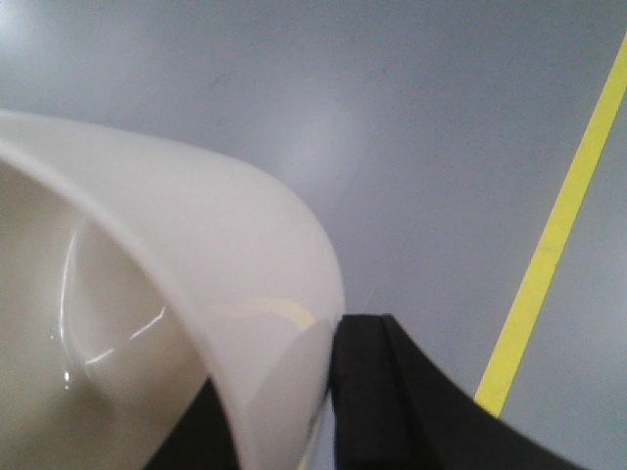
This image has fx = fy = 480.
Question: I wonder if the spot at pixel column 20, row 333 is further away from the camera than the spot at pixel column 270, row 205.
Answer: yes

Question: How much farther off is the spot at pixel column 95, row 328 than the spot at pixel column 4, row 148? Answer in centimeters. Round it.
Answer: 9

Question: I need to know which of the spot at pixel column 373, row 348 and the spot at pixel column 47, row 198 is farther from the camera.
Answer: spot at pixel column 47, row 198

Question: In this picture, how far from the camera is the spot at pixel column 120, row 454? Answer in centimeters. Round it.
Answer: 14

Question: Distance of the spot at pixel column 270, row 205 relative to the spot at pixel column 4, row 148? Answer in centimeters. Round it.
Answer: 6

